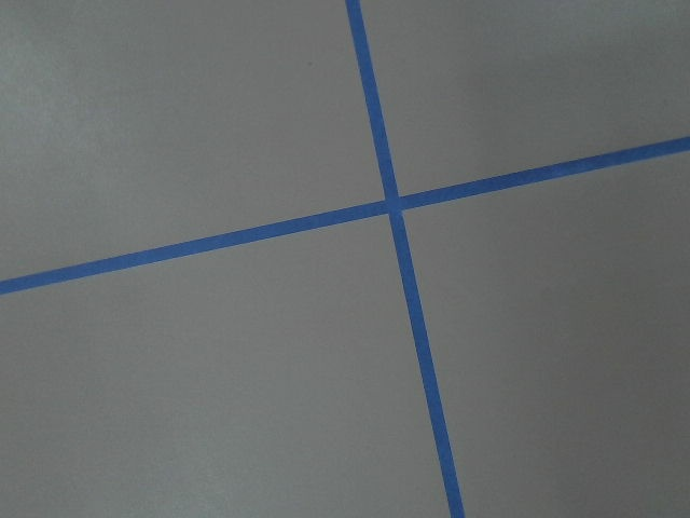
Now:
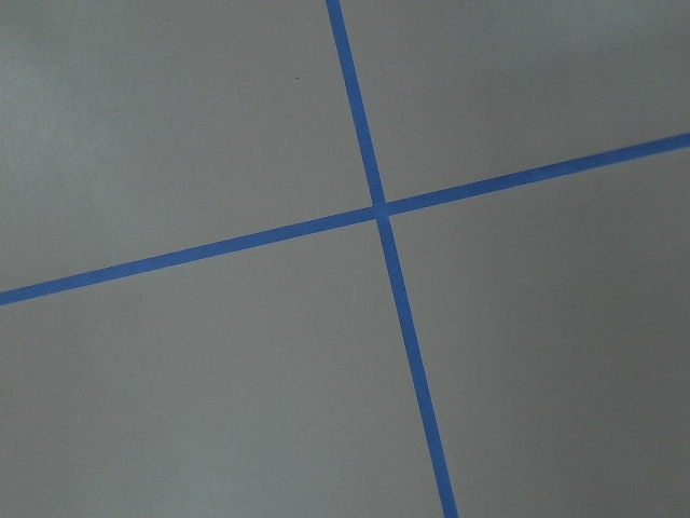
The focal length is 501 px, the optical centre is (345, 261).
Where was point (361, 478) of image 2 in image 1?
[367, 479]
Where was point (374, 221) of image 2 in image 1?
[386, 216]
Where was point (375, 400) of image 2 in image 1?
[384, 400]
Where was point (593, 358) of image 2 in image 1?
[607, 361]
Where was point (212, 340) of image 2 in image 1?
[217, 335]
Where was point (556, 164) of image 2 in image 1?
[576, 161]
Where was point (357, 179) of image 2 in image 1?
[370, 172]
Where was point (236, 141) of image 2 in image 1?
[245, 129]
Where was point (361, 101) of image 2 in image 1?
[376, 91]
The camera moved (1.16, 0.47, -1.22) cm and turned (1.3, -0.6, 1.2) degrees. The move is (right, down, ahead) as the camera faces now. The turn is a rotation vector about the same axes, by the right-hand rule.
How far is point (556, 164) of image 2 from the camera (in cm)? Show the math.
In image 1: (576, 161)
Lens distortion: small
Without the rotation = (576, 161) rotated by (-1.3, 0.6, -1.2) degrees = (579, 167)
Parallax in x = 579 - 556 = 23 px
Pixels from centre = 579 - 345 = 234 px
Depth = (focal length × move right - pixels from centre × move ahead) / parallax = (501 × 1.16 - 234 × (-1.22)) / 23 = (581.16 - (-285.48)) / 23 = 866.64 / 23 = 37.7 cm
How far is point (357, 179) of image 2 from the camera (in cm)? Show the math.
In image 1: (370, 172)
Lens distortion: small
Without the rotation = (370, 172) rotated by (-1.3, 0.6, -1.2) degrees = (373, 183)
Parallax in x = 373 - 357 = 16 px
Pixels from centre = 373 - 345 = 28 px
Depth = (focal length × move right - pixels from centre × move ahead) / parallax = (501 × 1.16 - 28 × (-1.22)) / 16 = (581.16 - (-34.16)) / 16 = 615.32 / 16 = 38.5 cm
